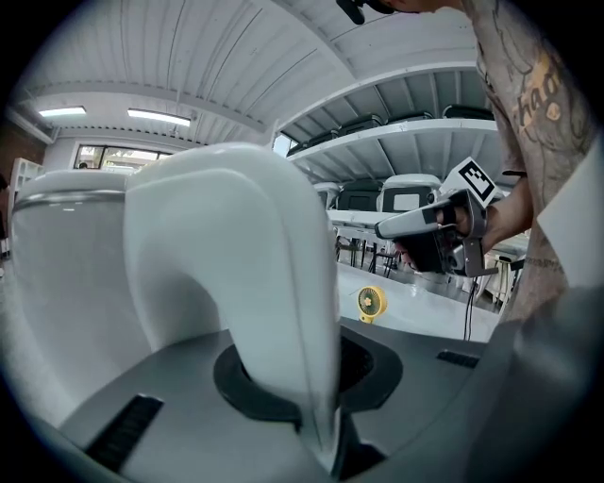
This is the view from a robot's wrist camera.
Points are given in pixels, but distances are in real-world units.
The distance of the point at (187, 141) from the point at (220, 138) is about 1.0 metres.
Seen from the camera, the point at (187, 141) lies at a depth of 2.7 metres.
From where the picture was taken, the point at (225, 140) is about 2.9 metres away.
